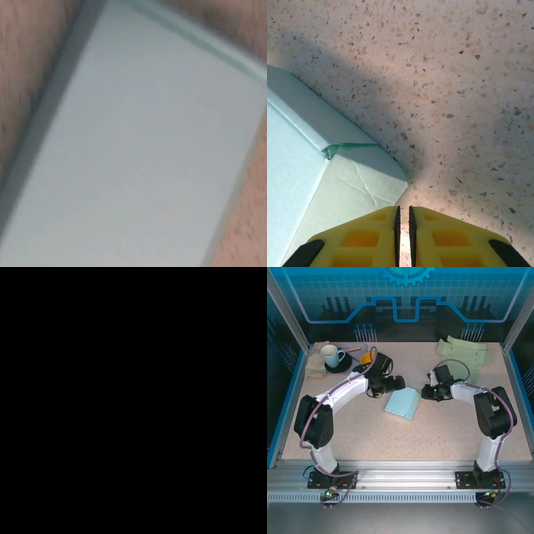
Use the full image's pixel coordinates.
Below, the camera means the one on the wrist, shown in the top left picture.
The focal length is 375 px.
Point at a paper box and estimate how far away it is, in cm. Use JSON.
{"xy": [135, 166], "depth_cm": 17.4}
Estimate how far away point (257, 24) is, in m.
0.236
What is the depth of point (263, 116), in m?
0.198
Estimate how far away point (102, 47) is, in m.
0.160
